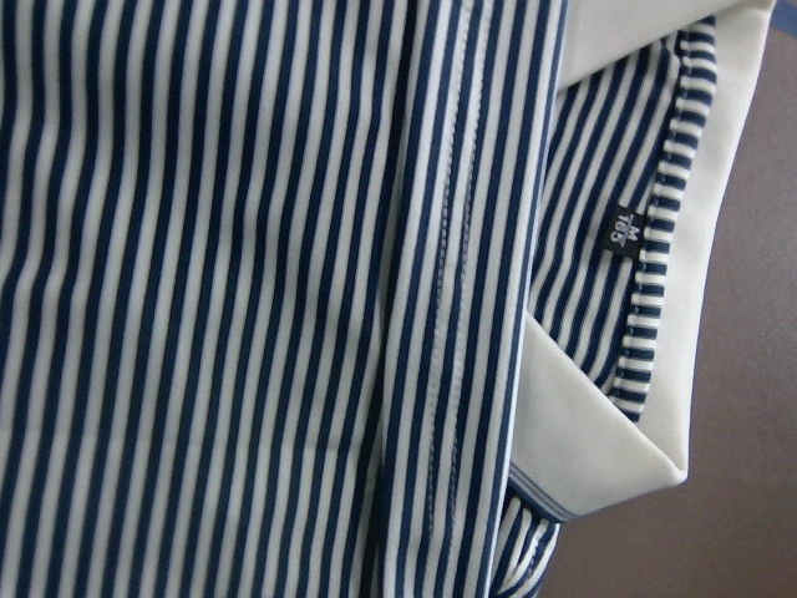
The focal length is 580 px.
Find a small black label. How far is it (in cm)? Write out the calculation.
Location: (624, 229)
Endpoints: (617, 254), (631, 211)
Apparent span = √((631 - 617)² + (254 - 211)²) = 45 px
Physical span ≈ 1.4 cm
Depth = focal length · physical span / apparent span = 580 · 1.4 / 45 = 18.0 cm
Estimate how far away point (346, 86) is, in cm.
14.9
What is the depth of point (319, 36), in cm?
14.6
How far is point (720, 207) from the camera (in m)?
0.195
